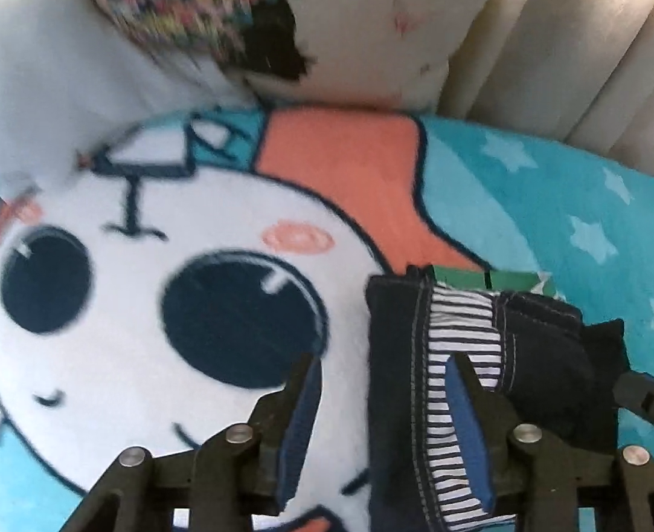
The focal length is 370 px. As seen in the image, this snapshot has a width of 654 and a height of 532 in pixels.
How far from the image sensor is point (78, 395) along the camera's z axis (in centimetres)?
19.4

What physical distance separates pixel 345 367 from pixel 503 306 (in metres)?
0.101

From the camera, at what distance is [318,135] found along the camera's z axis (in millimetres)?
301

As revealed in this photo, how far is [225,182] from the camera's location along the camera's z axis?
27.4cm

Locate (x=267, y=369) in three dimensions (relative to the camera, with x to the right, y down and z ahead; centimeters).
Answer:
(-3.7, 6.2, 21.7)

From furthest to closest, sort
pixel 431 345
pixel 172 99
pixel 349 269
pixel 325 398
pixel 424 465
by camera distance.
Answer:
1. pixel 172 99
2. pixel 349 269
3. pixel 325 398
4. pixel 431 345
5. pixel 424 465

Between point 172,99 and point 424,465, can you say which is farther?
point 172,99

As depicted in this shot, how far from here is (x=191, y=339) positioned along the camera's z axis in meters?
0.222

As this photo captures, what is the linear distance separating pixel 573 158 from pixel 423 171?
7.73 inches

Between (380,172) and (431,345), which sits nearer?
(431,345)

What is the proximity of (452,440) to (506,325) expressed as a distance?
69mm

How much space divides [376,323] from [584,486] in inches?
6.02

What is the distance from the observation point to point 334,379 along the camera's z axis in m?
0.216

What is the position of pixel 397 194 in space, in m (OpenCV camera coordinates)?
(0.054, -0.056, 0.282)

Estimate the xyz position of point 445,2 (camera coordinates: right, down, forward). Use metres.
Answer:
(0.070, -0.174, 0.190)

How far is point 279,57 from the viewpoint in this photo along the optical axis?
237mm

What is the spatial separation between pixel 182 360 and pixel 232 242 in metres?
0.088

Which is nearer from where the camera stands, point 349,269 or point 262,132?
point 349,269

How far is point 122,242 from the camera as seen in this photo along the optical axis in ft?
0.814

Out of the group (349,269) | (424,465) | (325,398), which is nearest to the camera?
(424,465)

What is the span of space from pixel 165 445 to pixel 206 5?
0.877 feet

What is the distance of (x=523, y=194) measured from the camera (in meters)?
0.297

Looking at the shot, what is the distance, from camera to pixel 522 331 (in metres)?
0.179
